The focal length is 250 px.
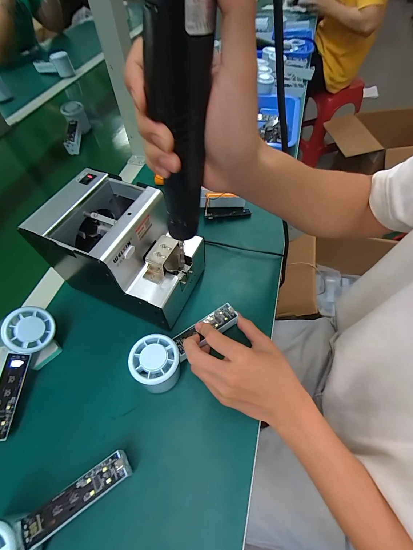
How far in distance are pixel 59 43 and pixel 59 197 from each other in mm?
1438

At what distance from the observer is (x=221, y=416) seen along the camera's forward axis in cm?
30.0

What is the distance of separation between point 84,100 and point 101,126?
0.475 ft

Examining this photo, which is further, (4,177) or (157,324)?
(4,177)

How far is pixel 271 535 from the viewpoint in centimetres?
32.6

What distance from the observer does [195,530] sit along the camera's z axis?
253mm

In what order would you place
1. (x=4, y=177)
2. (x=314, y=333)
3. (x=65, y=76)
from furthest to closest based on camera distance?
(x=65, y=76)
(x=4, y=177)
(x=314, y=333)

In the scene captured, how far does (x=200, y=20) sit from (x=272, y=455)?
47.6 cm

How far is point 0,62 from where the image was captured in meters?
0.99

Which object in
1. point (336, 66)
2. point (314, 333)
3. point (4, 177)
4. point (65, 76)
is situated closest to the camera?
point (314, 333)

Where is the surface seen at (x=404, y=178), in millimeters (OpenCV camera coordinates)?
(217, -106, 270)

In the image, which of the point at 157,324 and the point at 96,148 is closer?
the point at 157,324

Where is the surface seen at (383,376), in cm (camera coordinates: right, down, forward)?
(19.6, 11.2, 27.3)

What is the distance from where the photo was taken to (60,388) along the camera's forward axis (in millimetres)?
329

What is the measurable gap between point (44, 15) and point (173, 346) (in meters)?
1.71

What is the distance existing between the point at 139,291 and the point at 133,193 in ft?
0.44

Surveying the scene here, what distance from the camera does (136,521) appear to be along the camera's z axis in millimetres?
259

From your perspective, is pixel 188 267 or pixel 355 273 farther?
pixel 355 273

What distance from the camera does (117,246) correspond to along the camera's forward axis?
0.887 feet

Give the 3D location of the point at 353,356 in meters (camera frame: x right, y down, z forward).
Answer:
(0.185, 0.102, 0.309)

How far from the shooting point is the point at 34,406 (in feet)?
1.04

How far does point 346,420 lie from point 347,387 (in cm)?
4.4

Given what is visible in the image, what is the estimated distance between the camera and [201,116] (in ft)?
0.59
